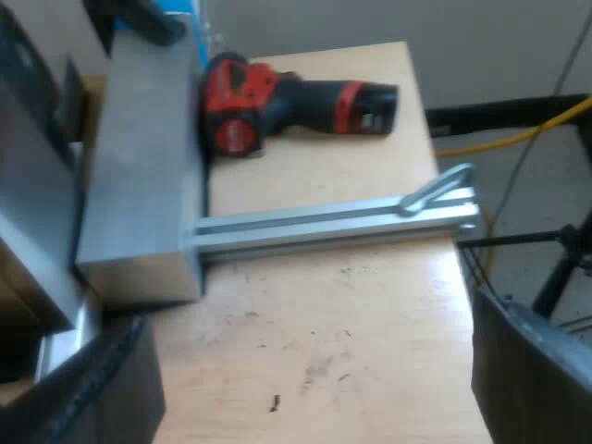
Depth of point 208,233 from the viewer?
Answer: ~48.9 centimetres
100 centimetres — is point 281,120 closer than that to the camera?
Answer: Yes
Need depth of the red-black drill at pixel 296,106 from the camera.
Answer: ~56.7 centimetres
